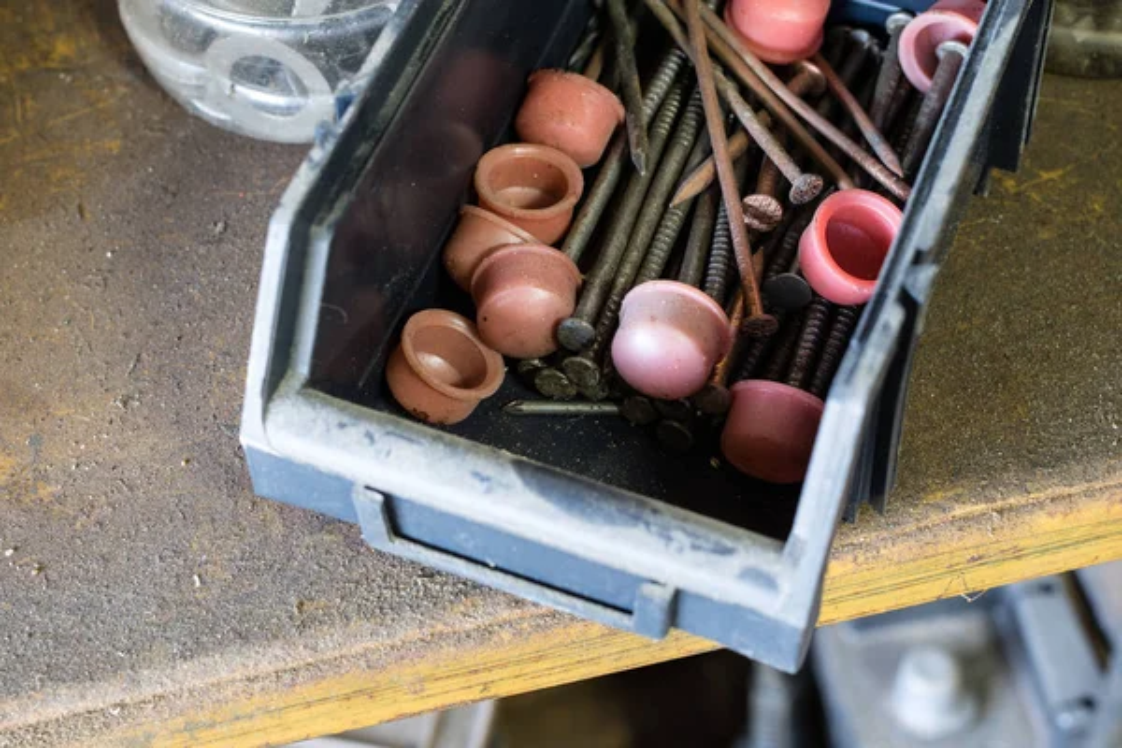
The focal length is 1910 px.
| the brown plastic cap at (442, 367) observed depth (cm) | 35 |
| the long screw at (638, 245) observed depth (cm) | 37 |
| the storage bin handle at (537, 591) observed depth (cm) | 32 |
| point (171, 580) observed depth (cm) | 34 |
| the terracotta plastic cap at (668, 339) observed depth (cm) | 34 |
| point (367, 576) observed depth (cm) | 34 |
